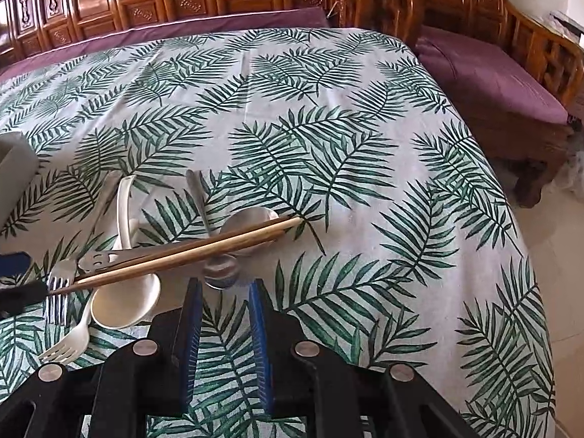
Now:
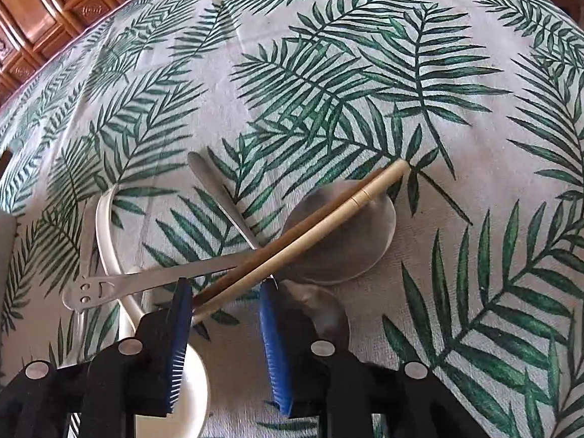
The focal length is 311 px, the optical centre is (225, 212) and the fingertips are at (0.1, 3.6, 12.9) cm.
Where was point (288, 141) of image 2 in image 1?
[245, 184]
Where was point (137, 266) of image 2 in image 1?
[135, 219]
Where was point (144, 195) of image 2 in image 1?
[151, 183]
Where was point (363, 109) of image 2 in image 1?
[294, 182]
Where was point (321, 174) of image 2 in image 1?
[255, 206]
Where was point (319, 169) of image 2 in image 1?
[255, 204]
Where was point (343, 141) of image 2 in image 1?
[274, 194]
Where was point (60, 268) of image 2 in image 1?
[73, 206]
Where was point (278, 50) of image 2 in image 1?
[265, 129]
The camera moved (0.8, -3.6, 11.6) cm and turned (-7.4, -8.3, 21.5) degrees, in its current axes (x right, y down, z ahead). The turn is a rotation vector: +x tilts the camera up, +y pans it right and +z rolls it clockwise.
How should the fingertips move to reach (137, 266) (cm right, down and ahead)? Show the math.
Match in image 1: (135, 219)
Lens distortion: small
With the camera's turn undone = (135, 219) rotated by (7.4, 8.3, -21.5) degrees = (182, 203)
Shift in y = 203 − 266 = -63 px
Pixels from centre = 203 − 212 = -9 px
Depth = (focal length × move down − pixels from centre × move ahead) / shift = (311 × (-3.6) − (-9) × 11.6) / (-63) = (-1119.6 − (-104.4)) / (-63) = -1015.2 / (-63) = 16.1 cm
Right of the camera ≈ -4.8 cm
Down from the camera ≈ 2.9 cm
Offset = (right, down, depth) − fingertips = (-4.8, 2.9, 16.1) − (0.1, 3.6, 12.9) = (-4.9, -0.7, 3.2) cm
Between the fingers? no
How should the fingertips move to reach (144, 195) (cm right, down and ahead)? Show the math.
Match in image 1: (151, 183)
Lens distortion: small
With the camera's turn undone = (151, 183) rotated by (7.4, 8.3, -21.5) degrees = (183, 165)
Shift in x = 183 − 144 = 39 px
Pixels from centre = 183 − 225 = -42 px
Depth = (focal length × move right − pixels from centre × move ahead) / shift = (311 × 0.8 − (-42) × 11.6) / 39 = (248.8 − (-487.2)) / 39 = 736 / 39 = 18.9 cm
Right of the camera = (x − centre x) × depth / focal length = (144 − 225) × 18.9 / 311 = -4.9 cm
Down from the camera = (y − centre y) × depth / focal length = (195 − 212) × 18.9 / 311 = -1.0 cm
Offset = (right, down, depth) − fingertips = (-4.9, -1.0, 18.9) − (0.1, 3.6, 12.9) = (-5.0, -4.6, 6.0) cm
Between the fingers? no
